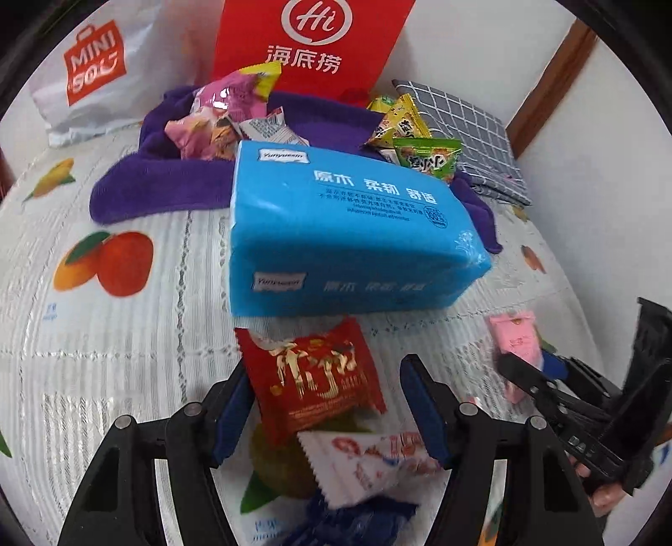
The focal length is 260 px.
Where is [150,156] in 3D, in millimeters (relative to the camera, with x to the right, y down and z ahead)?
(-126, -94, 129)

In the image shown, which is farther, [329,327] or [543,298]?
[543,298]

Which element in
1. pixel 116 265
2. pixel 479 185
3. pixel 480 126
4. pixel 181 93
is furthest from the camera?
pixel 480 126

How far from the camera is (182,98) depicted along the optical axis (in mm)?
194

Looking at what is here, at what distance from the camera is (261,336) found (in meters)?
0.130

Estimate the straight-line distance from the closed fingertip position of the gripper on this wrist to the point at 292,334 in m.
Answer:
0.024

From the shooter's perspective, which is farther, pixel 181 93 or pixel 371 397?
pixel 181 93

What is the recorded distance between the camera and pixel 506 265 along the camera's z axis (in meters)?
0.256

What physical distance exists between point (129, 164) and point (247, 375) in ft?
0.514

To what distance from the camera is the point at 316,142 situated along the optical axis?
0.257 meters

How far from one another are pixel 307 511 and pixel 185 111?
32.5 centimetres

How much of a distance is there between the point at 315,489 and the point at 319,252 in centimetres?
10.8

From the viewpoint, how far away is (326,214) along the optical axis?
107mm

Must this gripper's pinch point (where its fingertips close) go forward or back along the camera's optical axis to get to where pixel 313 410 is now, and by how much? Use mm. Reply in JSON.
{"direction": "back", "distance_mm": 30}

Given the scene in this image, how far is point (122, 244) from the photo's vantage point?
127mm

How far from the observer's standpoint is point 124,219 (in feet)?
0.442

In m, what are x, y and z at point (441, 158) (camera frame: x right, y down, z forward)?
(0.108, -0.130, 0.212)

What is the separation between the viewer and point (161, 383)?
100 millimetres

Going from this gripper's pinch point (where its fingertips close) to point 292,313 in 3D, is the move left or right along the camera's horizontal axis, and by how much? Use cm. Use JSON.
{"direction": "left", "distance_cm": 2.0}

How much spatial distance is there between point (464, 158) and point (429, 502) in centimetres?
41.6

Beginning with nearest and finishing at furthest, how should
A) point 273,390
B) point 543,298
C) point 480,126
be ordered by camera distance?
point 273,390, point 543,298, point 480,126

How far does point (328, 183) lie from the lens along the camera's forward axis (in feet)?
0.387

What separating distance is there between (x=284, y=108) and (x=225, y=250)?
0.789 feet

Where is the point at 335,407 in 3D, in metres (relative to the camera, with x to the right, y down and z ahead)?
(0.002, 0.051, 0.105)

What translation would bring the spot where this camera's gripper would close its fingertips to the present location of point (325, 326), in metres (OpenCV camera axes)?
(-0.003, -0.015, 0.014)

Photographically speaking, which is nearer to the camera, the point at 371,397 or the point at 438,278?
the point at 371,397

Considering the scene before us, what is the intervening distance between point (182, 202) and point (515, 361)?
26.2 cm
